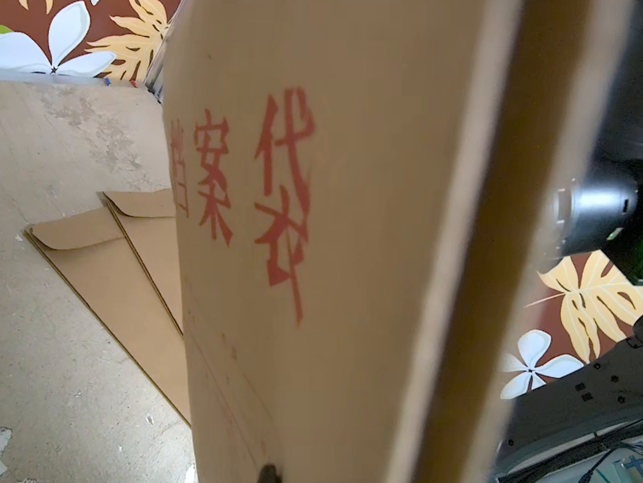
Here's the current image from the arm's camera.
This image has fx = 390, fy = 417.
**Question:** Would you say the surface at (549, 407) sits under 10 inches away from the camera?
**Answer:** No

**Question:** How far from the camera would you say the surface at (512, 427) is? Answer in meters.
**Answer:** Approximately 0.443 meters.

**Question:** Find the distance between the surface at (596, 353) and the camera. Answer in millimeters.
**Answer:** The surface at (596, 353) sits about 680 millimeters away.

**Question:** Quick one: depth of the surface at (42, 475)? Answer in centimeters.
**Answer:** Looks like 27.2 centimeters.

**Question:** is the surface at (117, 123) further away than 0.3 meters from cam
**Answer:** Yes

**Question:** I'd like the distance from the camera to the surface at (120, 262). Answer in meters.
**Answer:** It's about 0.445 meters away.

